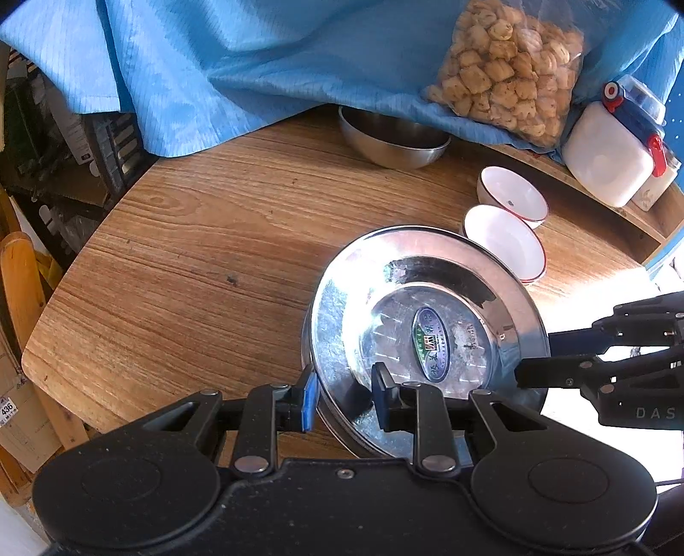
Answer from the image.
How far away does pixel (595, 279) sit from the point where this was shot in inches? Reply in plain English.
Depth: 12.0 inches.
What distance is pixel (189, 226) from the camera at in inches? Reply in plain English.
Maybe 9.8 inches.
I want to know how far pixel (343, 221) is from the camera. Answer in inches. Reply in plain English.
It's 11.0 inches away.
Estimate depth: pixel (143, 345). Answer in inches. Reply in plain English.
7.3 inches or so.
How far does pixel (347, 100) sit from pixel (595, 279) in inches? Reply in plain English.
About 14.1 inches.
